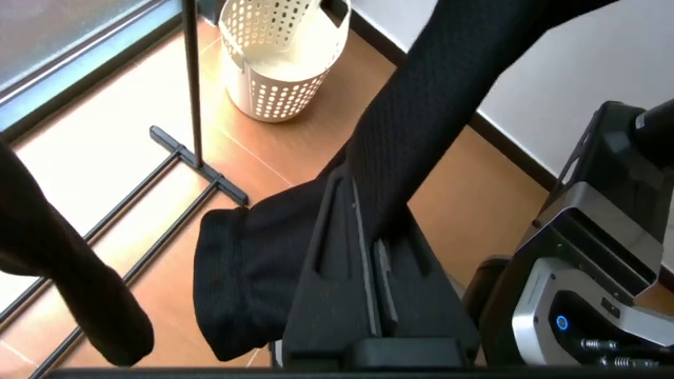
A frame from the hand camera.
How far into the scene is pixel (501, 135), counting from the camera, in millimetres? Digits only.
1592
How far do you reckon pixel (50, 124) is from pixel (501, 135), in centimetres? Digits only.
176.7
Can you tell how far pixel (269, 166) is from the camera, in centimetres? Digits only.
123.9
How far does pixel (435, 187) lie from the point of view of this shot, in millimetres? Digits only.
1473
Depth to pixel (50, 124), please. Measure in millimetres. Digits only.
1058
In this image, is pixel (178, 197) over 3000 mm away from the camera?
Nope
